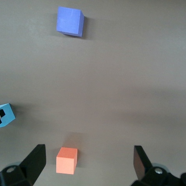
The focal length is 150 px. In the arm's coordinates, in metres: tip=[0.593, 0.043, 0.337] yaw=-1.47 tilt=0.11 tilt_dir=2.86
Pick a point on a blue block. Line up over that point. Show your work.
Blue block: at (4, 114)
Spot straight below the gripper: (100, 89)
Gap right in the picture ≈ -0.300 m
Gap up in the picture ≈ -0.067 m
Picture right, in the arm's axes = (cos(yaw), sin(yaw)) = (cos(-1.47), sin(-1.47)) = (0.101, -0.995)
Picture up, in the arm's axes = (-sin(yaw), cos(yaw)) = (0.995, 0.101)
Move = gap right × picture right + gap up × picture up = -0.300 × (0.101, -0.995) + (-0.067) × (0.995, 0.101) = (-0.097, 0.292) m
New position = tip + move = (0.593, 0.043) + (-0.097, 0.292) = (0.496, 0.335) m
Length of the move = √((-0.097)² + 0.292²) = 0.308 m
Already lined up (within 0.02 m)? 0.308 ≥ 0.02, so no
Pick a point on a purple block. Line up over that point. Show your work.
Purple block: at (69, 21)
Spot straight below the gripper: (100, 89)
Gap right in the picture ≈ -0.075 m
Gap up in the picture ≈ 0.193 m
Picture right, in the arm's axes = (cos(yaw), sin(yaw)) = (cos(-1.47), sin(-1.47)) = (0.101, -0.995)
Picture up, in the arm's axes = (-sin(yaw), cos(yaw)) = (0.995, 0.101)
Move = gap right × picture right + gap up × picture up = -0.075 × (0.101, -0.995) + 0.193 × (0.995, 0.101) = (0.184, 0.094) m
New position = tip + move = (0.593, 0.043) + (0.184, 0.094) = (0.777, 0.137) m
Length of the move = √(0.184² + 0.094²) = 0.207 m
Already lined up (within 0.02 m)? 0.207 ≥ 0.02, so no
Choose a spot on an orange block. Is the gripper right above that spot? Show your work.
Orange block: at (67, 160)
Spot straight below the gripper: (100, 89)
Gap right in the picture ≈ -0.115 m
Gap up in the picture ≈ -0.232 m
Picture right, in the arm's axes = (cos(yaw), sin(yaw)) = (cos(-1.47), sin(-1.47)) = (0.101, -0.995)
Picture up, in the arm's axes = (-sin(yaw), cos(yaw)) = (0.995, 0.101)
Move = gap right × picture right + gap up × picture up = -0.115 × (0.101, -0.995) + (-0.232) × (0.995, 0.101) = (-0.242, 0.091) m
New position = tip + move = (0.593, 0.043) + (-0.242, 0.091) = (0.351, 0.134) m
Length of the move = √((-0.242)² + 0.091²) = 0.259 m
Lined up (within 0.02 m)? 0.259 ≥ 0.02, so no
